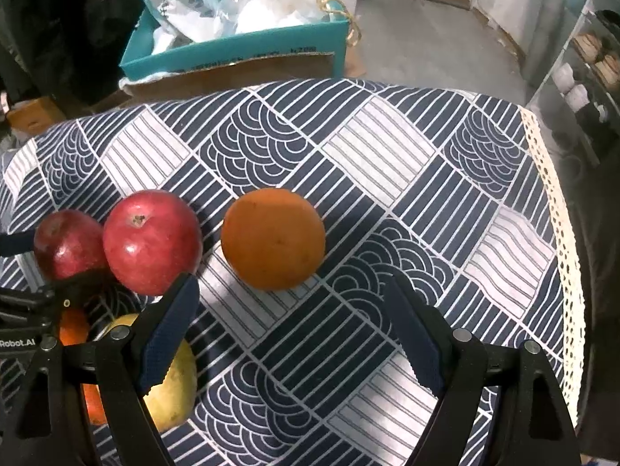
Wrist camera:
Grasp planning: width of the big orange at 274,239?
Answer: 0.060 m
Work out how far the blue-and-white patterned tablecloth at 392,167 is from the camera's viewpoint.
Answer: 0.207 m
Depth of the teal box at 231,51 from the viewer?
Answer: 0.338 m
